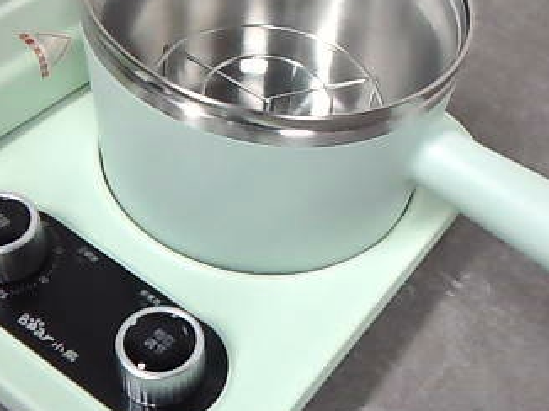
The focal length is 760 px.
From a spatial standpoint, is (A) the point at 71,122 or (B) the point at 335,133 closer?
(B) the point at 335,133

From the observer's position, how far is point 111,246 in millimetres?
331

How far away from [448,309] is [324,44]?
15.0 cm

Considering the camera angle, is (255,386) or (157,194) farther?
(157,194)

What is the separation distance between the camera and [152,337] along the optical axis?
28.2 cm

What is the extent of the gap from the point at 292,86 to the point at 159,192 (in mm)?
91

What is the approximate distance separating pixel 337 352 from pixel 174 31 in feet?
0.524

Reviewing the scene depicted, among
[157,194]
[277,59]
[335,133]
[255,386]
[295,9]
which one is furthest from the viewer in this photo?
[277,59]

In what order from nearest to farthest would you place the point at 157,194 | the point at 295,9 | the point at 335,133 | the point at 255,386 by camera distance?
1. the point at 335,133
2. the point at 255,386
3. the point at 157,194
4. the point at 295,9

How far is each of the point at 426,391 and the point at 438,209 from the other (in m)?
0.089

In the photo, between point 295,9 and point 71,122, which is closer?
point 295,9

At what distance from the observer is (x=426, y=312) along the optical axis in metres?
0.391

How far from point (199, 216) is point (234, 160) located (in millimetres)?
39

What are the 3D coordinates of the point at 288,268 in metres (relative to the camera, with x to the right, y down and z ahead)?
(0.006, 0.027, 0.327)

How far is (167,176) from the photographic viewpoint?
0.985 ft

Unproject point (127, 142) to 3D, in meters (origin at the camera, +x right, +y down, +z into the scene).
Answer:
(-0.058, -0.025, 0.306)

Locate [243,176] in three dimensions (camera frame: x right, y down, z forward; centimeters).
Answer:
(-1.1, -1.1, 28.4)

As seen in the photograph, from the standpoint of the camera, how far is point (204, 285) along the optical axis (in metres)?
0.322

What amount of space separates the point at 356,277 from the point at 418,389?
0.073 meters

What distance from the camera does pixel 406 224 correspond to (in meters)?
0.357

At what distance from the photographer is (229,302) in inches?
12.51

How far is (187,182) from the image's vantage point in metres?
0.297

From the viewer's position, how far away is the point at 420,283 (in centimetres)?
40.3
